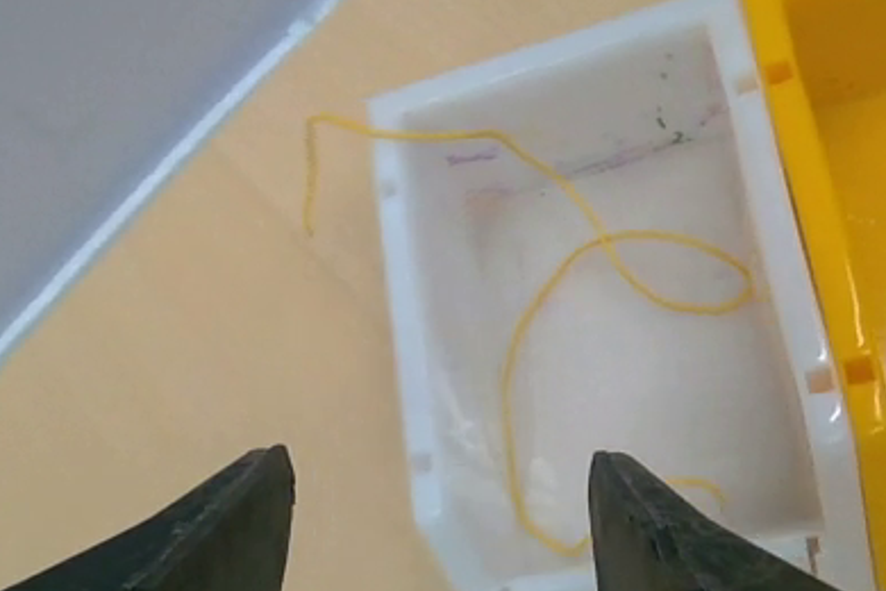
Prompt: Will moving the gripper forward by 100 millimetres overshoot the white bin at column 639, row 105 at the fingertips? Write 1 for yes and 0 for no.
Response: 0

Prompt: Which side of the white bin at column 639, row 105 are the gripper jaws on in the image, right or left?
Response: left

